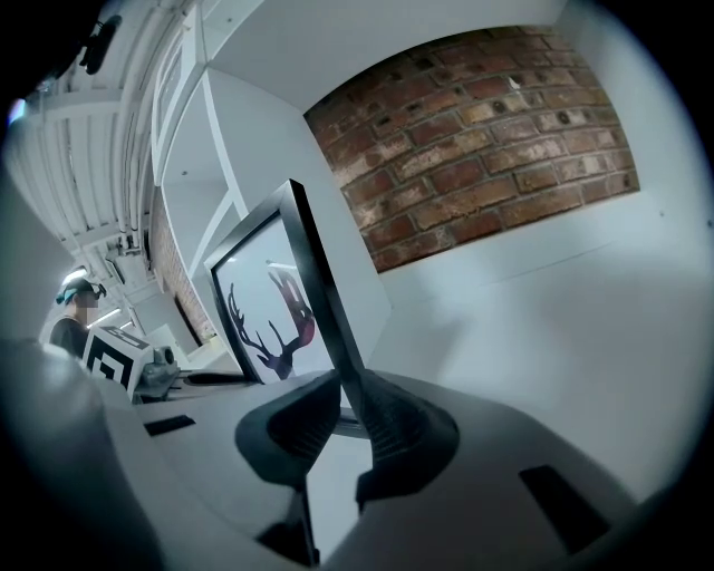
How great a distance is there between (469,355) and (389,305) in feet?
0.681

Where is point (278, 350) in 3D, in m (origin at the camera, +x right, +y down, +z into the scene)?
(-0.068, 0.056, 0.140)

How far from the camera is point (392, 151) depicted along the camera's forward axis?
313 mm

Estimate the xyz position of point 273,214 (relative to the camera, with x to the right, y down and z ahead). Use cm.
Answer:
(-5.8, -5.4, 11.1)

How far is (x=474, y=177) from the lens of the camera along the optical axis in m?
0.271

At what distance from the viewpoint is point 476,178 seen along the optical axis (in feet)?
0.887

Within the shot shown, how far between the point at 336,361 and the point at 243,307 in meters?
0.104

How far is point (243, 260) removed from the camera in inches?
5.24

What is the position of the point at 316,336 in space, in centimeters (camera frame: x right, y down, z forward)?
(-2.7, 3.5, 12.1)

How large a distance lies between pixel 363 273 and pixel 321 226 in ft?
0.346

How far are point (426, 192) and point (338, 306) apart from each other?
1.159 ft

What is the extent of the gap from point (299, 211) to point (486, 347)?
22.1 centimetres

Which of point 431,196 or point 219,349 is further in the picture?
point 219,349

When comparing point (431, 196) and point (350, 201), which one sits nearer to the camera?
point (431, 196)

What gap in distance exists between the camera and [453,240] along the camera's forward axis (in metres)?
0.338

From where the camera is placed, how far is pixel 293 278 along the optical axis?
11.7 centimetres

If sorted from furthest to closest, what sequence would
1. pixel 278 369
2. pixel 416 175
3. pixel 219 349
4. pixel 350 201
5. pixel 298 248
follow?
1. pixel 219 349
2. pixel 350 201
3. pixel 416 175
4. pixel 278 369
5. pixel 298 248

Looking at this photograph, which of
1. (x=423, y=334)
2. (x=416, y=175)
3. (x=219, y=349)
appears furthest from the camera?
(x=219, y=349)

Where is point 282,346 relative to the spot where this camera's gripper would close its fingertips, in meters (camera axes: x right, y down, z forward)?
(-0.055, -0.003, 0.031)

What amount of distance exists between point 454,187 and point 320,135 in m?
0.360

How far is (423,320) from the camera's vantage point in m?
0.261

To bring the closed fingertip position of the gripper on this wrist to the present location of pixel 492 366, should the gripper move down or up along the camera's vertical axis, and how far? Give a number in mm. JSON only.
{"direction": "down", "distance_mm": 22}

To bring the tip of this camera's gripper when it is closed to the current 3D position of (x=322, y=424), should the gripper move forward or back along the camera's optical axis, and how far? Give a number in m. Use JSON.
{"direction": "back", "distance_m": 0.023}

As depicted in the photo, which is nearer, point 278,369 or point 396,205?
point 278,369

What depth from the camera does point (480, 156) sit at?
0.248 m

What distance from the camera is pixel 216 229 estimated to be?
0.524 ft

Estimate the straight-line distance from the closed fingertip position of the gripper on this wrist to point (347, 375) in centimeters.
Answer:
0.8
